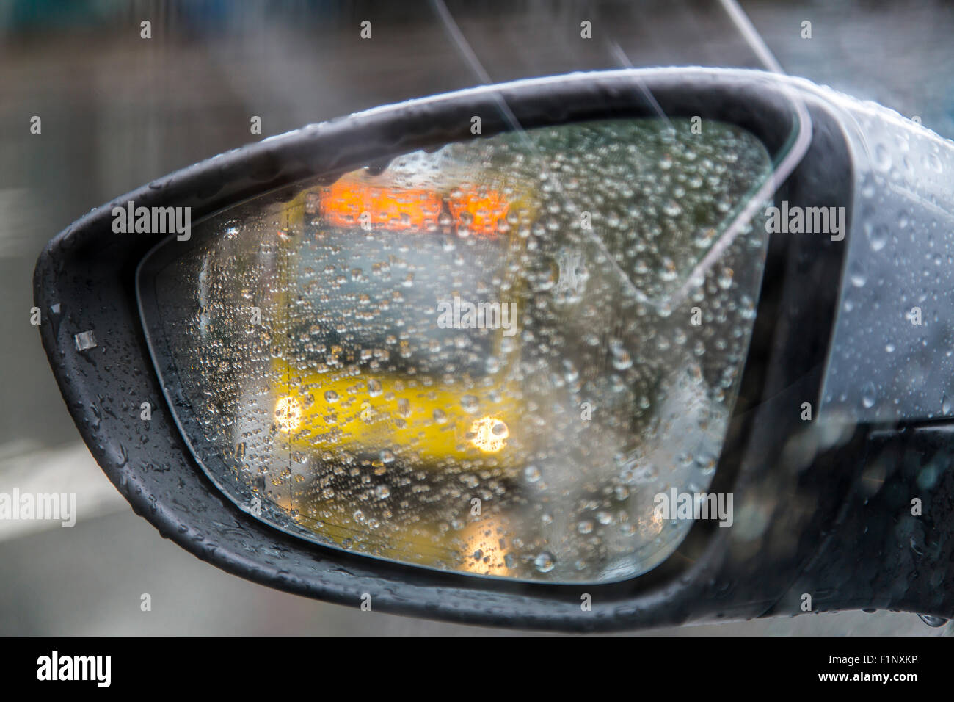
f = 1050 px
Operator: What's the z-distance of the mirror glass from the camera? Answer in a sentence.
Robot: Measured from the camera, the mirror glass is 29.2 cm away.
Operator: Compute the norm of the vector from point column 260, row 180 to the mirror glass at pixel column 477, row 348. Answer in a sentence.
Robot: Measured point to point, point column 260, row 180 and the mirror glass at pixel column 477, row 348 are 7.8 cm apart.
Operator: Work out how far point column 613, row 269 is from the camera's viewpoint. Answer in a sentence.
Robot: The distance between the lens and point column 613, row 269 is 27.3 cm.
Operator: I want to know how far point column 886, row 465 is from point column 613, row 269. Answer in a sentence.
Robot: Point column 886, row 465 and point column 613, row 269 are 8.3 cm apart.
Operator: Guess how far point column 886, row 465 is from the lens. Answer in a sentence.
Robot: The depth at point column 886, row 465 is 23.2 cm.
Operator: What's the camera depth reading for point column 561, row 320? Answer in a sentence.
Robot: The range from the camera to point column 561, row 320 is 28.0 cm.
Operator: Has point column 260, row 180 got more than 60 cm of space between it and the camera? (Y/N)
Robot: N
